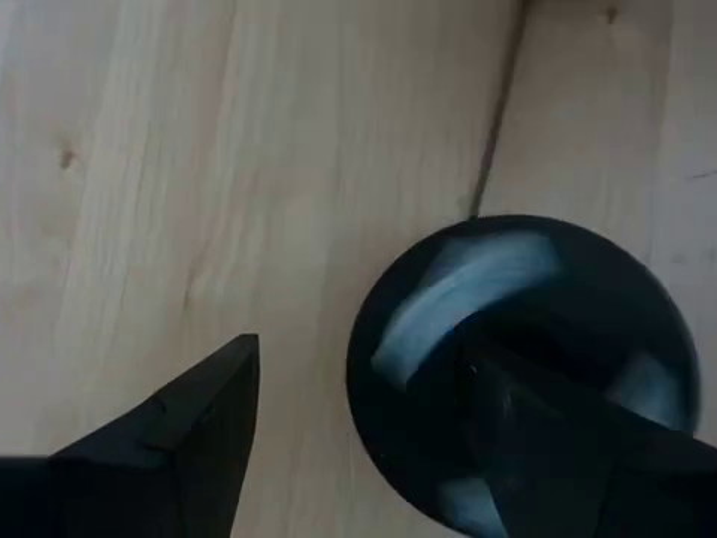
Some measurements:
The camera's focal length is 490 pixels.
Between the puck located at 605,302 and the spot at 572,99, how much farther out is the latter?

Depth difference is 1.1 inches.

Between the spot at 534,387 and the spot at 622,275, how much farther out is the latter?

Depth difference is 1.3 inches.

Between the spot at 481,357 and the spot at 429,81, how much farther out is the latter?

Depth difference is 2.0 inches.

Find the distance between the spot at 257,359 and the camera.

Close to 3.8 inches.

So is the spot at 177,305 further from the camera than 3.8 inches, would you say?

Yes

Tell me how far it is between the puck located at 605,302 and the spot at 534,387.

Estimated: 1.7 inches.

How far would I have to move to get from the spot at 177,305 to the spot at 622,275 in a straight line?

4.6 inches or so.

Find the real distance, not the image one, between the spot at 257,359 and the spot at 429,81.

Around 3.8 inches, point to point.

